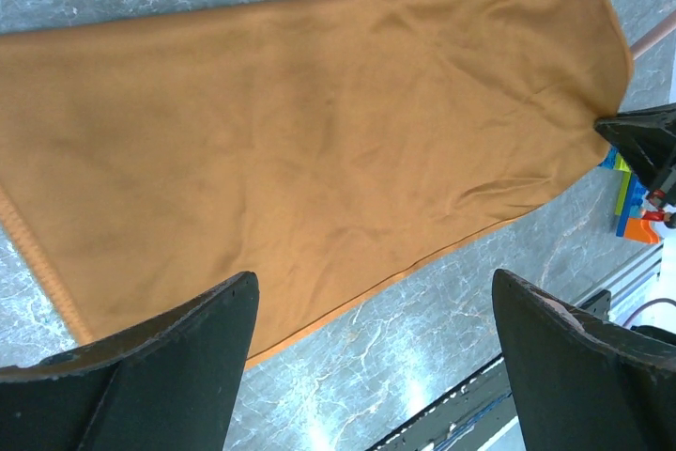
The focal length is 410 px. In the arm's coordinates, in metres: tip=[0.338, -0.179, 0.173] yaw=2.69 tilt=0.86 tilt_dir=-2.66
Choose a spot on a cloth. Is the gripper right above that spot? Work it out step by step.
Cloth: pixel (298, 141)
Spot straight below the gripper: (241, 211)
Offset right in the image ≈ 0.044 m
Offset up in the image ≈ 0.046 m
Image right, in the arm's axes = (cos(yaw), sin(yaw)) = (cos(2.69), sin(2.69)) = (-0.900, 0.436)
Image up, in the arm's axes = (-sin(yaw), cos(yaw)) = (-0.436, -0.900)
Move = offset right · image right + offset up · image up = 0.044 · (-0.900, 0.436) + 0.046 · (-0.436, -0.900) = (-0.060, -0.022) m
Target = tip + move = (0.338, -0.179) + (-0.060, -0.022) = (0.278, -0.201) m
Length of the move = √((-0.060)² + (-0.022)²) = 0.064 m
Lined up (within 0.02 m)? 0.064 ≥ 0.02, so no
